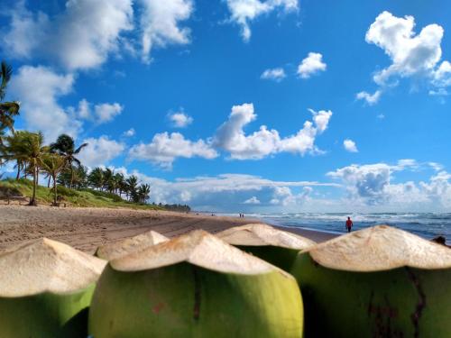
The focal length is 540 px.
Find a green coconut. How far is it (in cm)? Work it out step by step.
Position in the image: (267, 243)
Endpoints: (217, 233), (315, 243)
Span in pixels = sqrt((315 - 217)^2 + (243 - 233)^2) = 99 px
Physical span: about 12.0 cm
Distance = focal length * physical span / span in pixels = 540 * 12.0 / 99 = 65.5 cm
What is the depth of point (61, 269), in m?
0.653
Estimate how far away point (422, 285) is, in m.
0.642
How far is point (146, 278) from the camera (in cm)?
63.8
